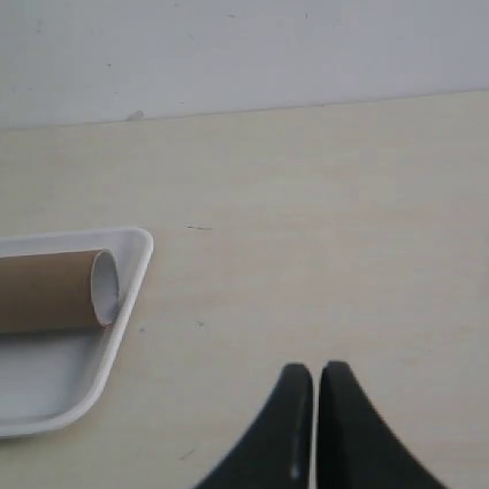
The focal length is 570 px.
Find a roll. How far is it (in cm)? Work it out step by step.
Position in the image: (50, 292)
Edge pixels: (32, 255), (38, 331)
Apparent size = √((38 − 32)² + (331 − 255)²) = 76 px
Physical size ≈ 4.9 cm
Distance = focal length × physical size ÷ apparent size = 570 × 4.9 ÷ 76 = 36.8 cm
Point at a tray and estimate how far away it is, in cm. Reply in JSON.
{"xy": [18, 384], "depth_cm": 34.9}
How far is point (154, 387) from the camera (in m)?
0.340
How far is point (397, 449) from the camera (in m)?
0.084
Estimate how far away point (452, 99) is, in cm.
64.6
